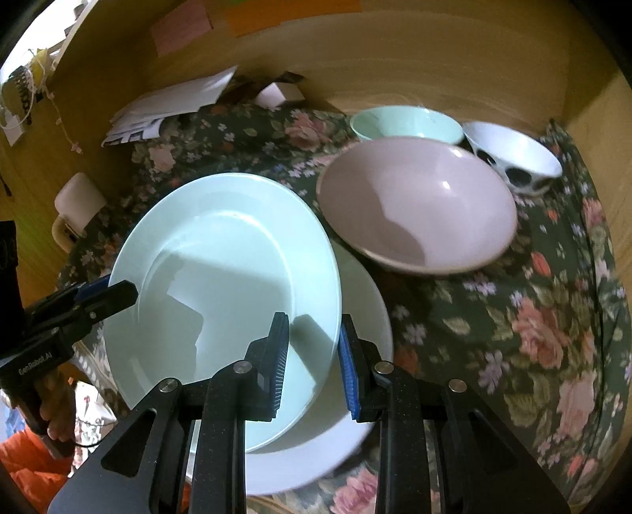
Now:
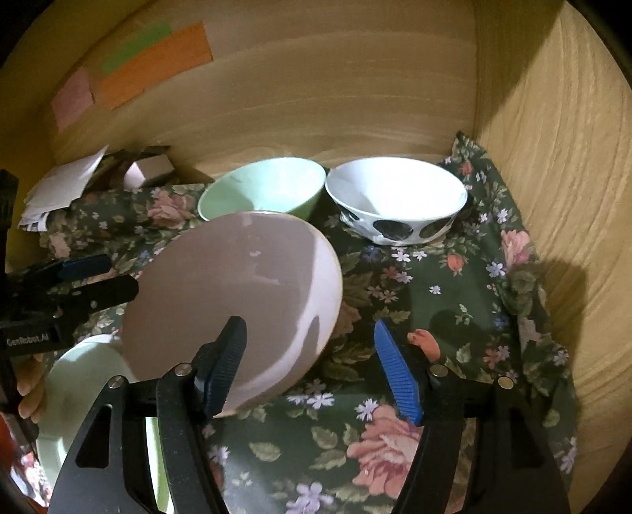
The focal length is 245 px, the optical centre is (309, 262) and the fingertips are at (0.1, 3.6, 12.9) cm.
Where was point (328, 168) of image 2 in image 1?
[460, 123]
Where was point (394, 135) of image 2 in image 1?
[506, 109]
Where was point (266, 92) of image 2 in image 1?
[409, 49]
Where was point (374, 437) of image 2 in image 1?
[525, 319]
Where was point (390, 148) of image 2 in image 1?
[502, 119]
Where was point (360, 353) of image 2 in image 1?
[504, 260]
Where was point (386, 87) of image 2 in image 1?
[504, 70]
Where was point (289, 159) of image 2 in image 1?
[423, 109]
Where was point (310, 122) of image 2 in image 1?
[443, 83]
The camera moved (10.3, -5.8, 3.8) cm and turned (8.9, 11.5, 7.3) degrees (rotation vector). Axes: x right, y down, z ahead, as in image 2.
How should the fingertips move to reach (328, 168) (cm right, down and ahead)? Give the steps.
Same point in image 1: (460, 123)
Lens distortion: too large to triangulate
Depth ≈ 31.2 cm
Right of the camera ≈ 2.5 cm
Down from the camera ≈ -12.6 cm
Offset = (right, down, depth) − fingertips = (2.5, -12.6, 31.2) − (0.1, 3.6, 12.9) = (2.4, -16.2, 18.3) cm
Between the fingers? no
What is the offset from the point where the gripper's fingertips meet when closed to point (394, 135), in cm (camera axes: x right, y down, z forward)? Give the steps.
Same point in image 1: (506, 109)
Lens distortion: too large to triangulate
Depth ≈ 26.4 cm
Right of the camera ≈ 10.6 cm
Down from the camera ≈ -15.9 cm
Offset = (right, down, depth) − fingertips = (10.6, -15.9, 26.4) − (0.1, 3.6, 12.9) = (10.5, -19.5, 13.5) cm
Between the fingers? no
